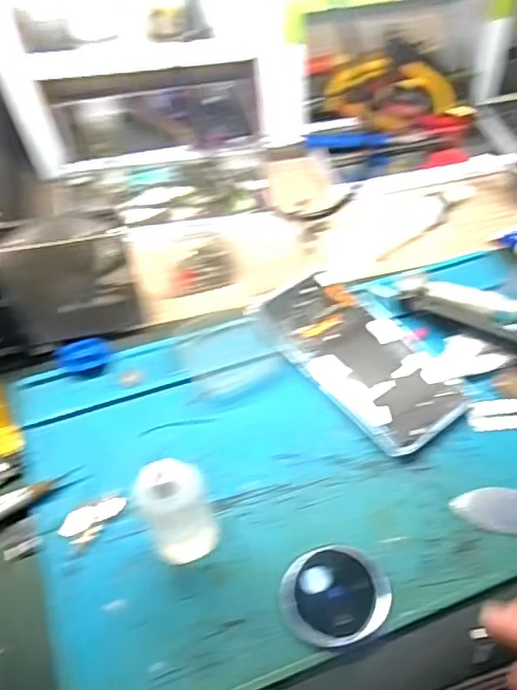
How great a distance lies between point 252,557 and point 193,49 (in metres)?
0.425

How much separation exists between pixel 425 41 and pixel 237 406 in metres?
0.465

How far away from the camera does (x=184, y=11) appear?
0.554 metres

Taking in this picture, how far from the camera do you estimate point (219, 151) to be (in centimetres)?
58.5

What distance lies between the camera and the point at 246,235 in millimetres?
516

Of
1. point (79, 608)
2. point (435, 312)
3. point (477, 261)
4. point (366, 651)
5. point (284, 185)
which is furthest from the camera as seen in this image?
point (284, 185)

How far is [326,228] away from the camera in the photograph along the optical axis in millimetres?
528

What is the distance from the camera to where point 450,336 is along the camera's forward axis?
42.5 centimetres

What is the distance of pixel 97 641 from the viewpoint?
1.030 ft

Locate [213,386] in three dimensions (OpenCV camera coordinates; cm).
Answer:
(-2.9, 3.0, 41.2)

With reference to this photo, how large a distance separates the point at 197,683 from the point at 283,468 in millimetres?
134

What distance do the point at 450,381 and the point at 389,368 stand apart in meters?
0.043

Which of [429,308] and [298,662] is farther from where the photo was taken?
[429,308]

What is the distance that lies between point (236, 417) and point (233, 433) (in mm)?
12

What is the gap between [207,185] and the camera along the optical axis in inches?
22.32

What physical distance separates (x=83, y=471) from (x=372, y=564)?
19.0 centimetres

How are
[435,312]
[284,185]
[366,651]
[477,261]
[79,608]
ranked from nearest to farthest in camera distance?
1. [366,651]
2. [79,608]
3. [435,312]
4. [477,261]
5. [284,185]

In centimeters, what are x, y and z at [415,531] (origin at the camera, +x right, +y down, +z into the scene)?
(9.5, 11.3, 33.6)

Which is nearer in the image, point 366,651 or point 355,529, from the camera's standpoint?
point 366,651

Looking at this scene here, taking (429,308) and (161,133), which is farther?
(161,133)

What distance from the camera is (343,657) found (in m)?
0.295

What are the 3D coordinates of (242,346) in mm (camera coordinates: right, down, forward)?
(-10, 3, 430)

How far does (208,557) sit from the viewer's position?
337 mm
